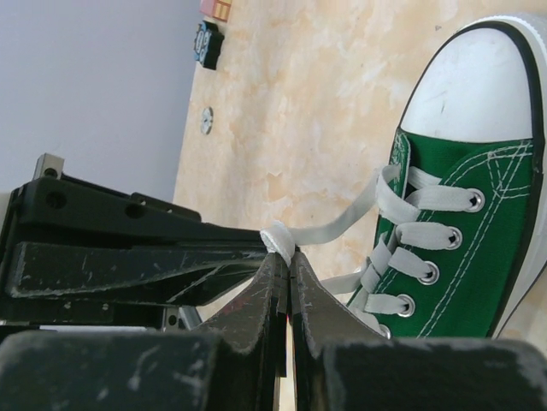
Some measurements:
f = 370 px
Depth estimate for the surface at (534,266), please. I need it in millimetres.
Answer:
roughly 145 mm
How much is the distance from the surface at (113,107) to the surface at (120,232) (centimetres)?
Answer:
roughly 52.4 cm
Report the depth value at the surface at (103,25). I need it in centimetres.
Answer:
roughly 57.3 cm
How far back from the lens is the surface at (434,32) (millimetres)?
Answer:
roughly 214 mm
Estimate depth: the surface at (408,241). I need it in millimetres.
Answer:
roughly 154 mm
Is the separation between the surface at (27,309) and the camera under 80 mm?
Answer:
no
